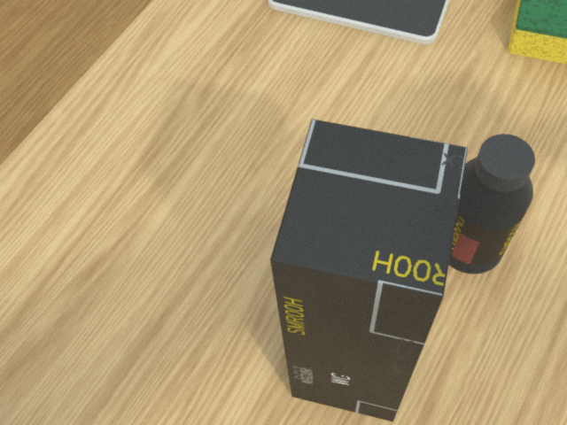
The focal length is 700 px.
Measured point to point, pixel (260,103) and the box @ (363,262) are 31 cm apart.
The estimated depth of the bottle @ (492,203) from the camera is 40 cm.
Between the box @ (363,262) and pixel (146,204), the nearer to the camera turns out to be the box @ (363,262).
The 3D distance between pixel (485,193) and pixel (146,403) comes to 24 cm.
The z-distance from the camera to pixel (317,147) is 28 cm.
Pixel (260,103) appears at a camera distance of 55 cm.
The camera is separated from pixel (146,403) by 44 cm.
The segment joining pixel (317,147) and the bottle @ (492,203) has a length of 16 cm.
